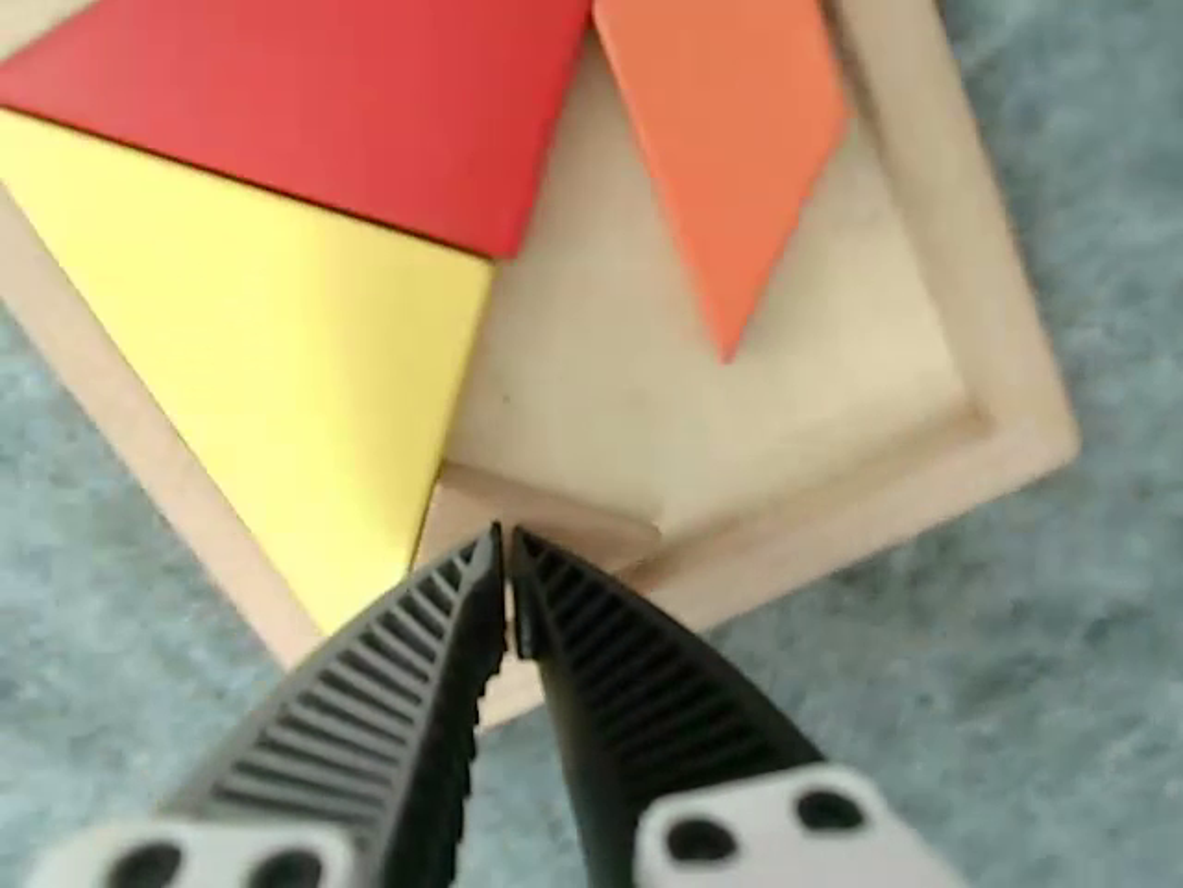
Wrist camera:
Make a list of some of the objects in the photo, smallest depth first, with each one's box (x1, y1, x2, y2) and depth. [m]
- orange parallelogram block: [593, 0, 845, 359], 0.100 m
- red triangle block: [0, 0, 588, 257], 0.102 m
- yellow triangle block: [0, 111, 492, 631], 0.112 m
- wooden puzzle tray: [0, 0, 1078, 664], 0.121 m

